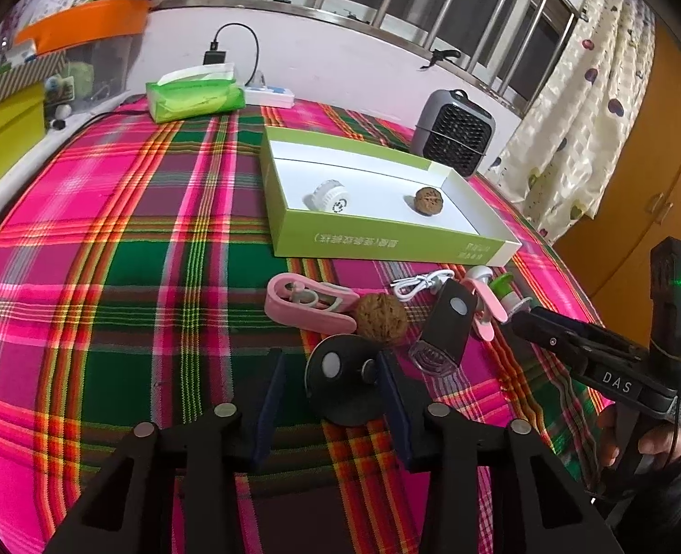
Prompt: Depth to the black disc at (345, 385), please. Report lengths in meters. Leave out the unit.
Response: 0.110

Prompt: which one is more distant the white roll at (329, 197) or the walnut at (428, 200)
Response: walnut

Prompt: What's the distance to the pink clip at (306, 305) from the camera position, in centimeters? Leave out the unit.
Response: 13.7

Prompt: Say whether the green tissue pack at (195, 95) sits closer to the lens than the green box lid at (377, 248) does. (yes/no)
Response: No

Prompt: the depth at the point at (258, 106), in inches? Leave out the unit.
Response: 15.9

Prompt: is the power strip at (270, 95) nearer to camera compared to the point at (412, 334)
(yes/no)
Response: No

